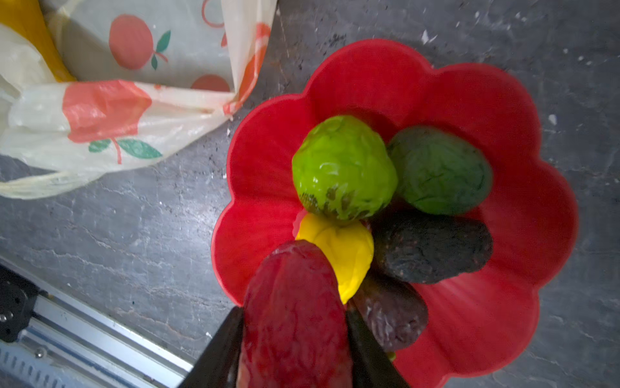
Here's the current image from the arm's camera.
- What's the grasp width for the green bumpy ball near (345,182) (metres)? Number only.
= 0.064
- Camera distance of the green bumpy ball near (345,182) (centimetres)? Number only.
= 12.9
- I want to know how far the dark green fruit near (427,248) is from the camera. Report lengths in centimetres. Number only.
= 15.1
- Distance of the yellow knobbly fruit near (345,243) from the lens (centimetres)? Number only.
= 15.0
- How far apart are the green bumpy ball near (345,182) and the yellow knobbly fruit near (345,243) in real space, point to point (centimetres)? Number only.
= 4.4
